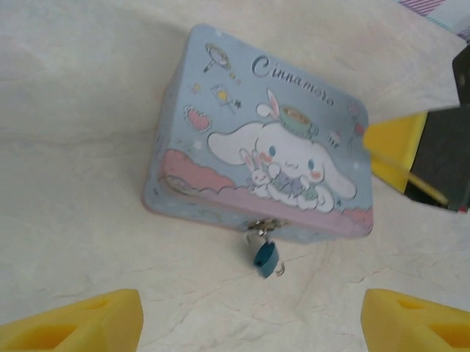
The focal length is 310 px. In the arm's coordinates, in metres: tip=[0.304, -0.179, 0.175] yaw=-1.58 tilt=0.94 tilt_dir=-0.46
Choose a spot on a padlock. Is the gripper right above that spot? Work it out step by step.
Padlock: pixel (266, 257)
Spot straight below the gripper: (136, 306)
Error right in the image ~ 0.093 m
Error up in the image ~ 0.037 m
Image right, in the arm's axes = (cos(yaw), sin(yaw)) = (cos(-1.58), sin(-1.58)) = (-0.009, -1.000)
Image up, in the arm's axes = (-sin(yaw), cos(yaw)) = (1.000, -0.009)
Move = error right * image right + error up * image up = 0.093 * (-0.009, -1.000) + 0.037 * (1.000, -0.009) = (0.036, -0.093) m
New position = tip + move = (0.304, -0.179) + (0.036, -0.093) = (0.340, -0.272) m
Distance to move = sqrt(0.036**2 + (-0.093)**2) = 0.100 m
Lined up (within 0.02 m)? 0.100 >= 0.02, so no
